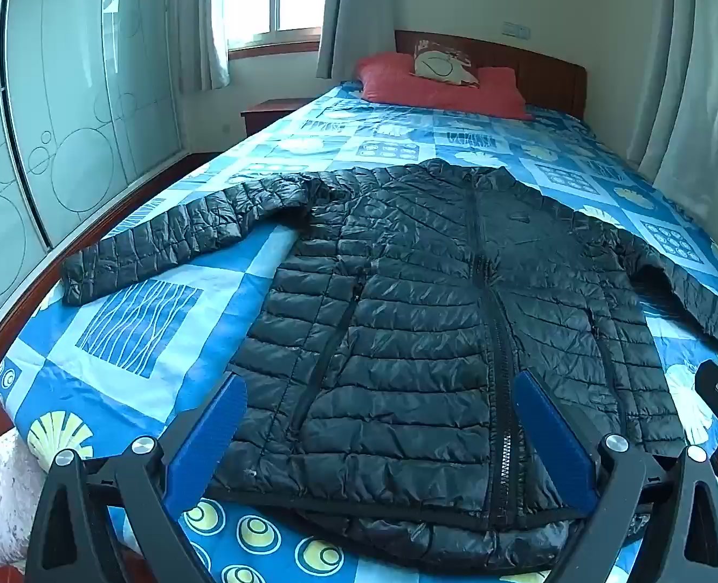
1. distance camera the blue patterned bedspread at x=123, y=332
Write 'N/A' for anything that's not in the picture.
34.7 cm
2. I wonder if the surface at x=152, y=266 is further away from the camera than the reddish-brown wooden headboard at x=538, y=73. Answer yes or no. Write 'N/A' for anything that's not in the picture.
No
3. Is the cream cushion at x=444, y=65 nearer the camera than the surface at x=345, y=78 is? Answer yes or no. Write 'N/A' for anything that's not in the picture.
Yes
